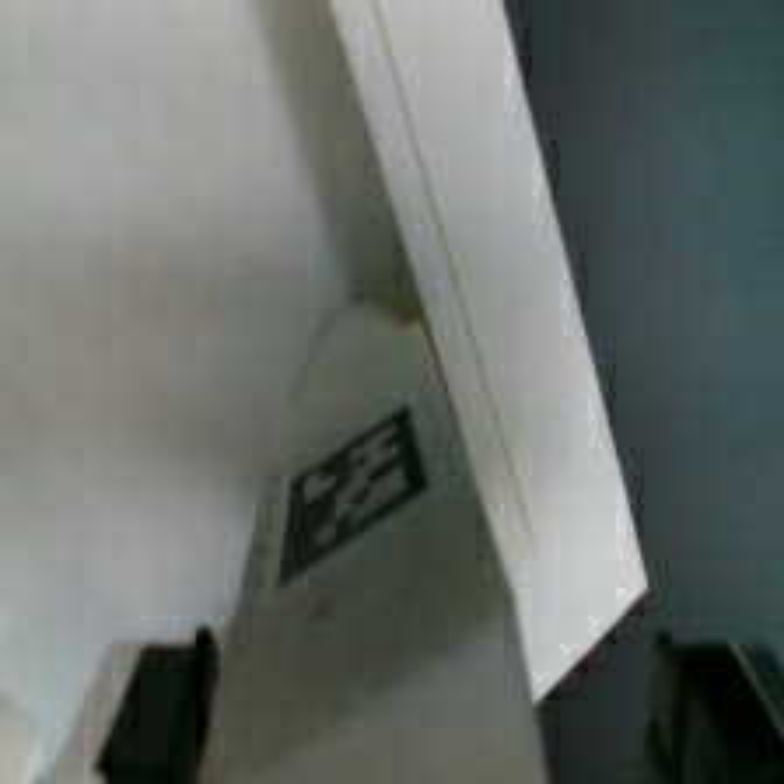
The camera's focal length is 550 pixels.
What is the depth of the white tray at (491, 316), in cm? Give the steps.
Actual span ≈ 2.8 cm
Opposite edges: (439, 350), (580, 309)
Apparent span = √((580 - 439)² + (350 - 309)²) = 147 px
Distance from the camera = focal length · actual span / apparent span = 550 · 2.8 / 147 = 10.5 cm
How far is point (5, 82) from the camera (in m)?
0.117
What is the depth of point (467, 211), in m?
0.104
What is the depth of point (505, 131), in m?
0.102
